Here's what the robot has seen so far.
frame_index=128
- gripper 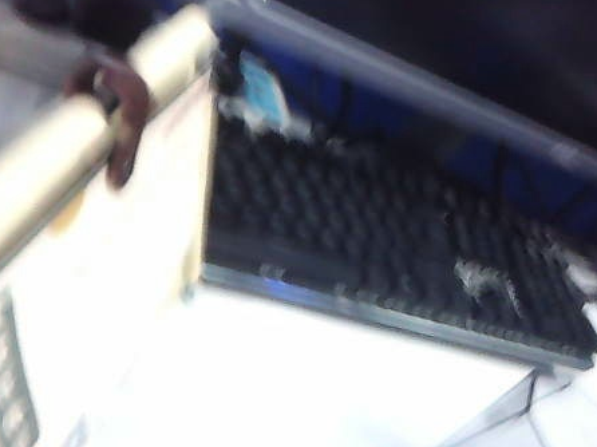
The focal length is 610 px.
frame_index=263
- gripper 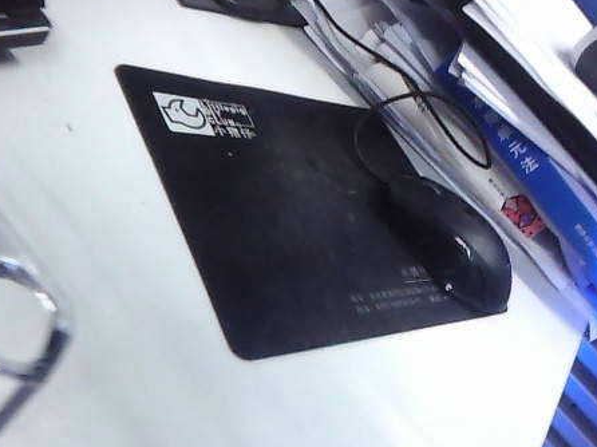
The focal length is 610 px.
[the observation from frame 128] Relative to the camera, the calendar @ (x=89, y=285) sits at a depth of 18.3 cm.
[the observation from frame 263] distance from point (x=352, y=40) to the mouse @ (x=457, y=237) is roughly 22.4 cm
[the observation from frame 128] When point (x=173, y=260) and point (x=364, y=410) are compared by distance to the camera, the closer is point (x=173, y=260).
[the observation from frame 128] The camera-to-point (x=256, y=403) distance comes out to 31.7 cm.
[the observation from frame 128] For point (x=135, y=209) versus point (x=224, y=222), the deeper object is point (x=224, y=222).
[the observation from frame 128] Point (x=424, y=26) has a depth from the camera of 33.5 cm.
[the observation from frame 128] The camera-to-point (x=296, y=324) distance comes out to 37.5 cm.
